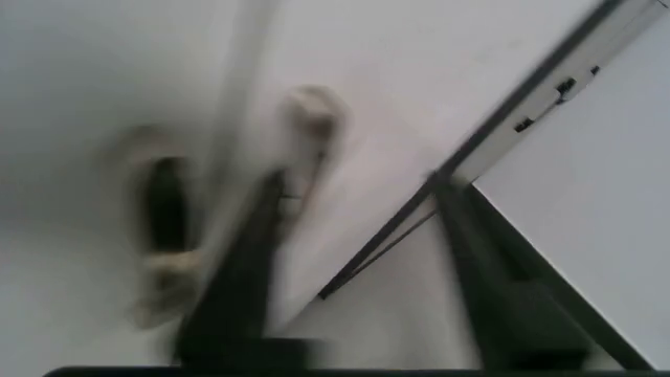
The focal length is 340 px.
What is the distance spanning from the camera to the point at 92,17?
3.24 inches

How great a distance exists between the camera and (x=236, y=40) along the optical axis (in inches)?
4.64

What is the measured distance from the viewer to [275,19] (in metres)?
0.125

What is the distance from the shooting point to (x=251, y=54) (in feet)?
0.419
